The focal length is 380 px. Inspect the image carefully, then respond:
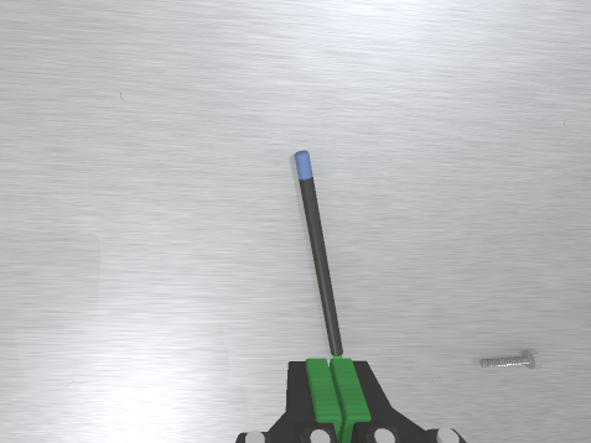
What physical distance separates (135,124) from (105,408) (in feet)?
0.58

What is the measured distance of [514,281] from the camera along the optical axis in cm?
24.8

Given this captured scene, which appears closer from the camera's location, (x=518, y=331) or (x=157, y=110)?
(x=157, y=110)

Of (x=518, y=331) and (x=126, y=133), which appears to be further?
(x=518, y=331)

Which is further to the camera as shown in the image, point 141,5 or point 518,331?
point 518,331

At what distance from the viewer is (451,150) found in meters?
0.21

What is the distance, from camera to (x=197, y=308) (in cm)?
21.6

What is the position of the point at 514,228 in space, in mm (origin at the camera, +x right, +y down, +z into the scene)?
(127, 4, 236)

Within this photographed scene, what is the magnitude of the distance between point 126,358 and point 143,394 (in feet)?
0.09

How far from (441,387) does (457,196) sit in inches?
5.24

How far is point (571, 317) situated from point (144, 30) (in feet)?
1.00

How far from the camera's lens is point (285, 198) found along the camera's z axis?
0.20 m

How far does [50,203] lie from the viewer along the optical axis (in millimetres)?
183

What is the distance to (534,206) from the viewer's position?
23.3 cm

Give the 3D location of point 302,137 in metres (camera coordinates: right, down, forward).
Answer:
(0.003, -0.043, 0.197)

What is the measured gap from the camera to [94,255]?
195 mm

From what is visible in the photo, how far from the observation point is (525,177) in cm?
22.7
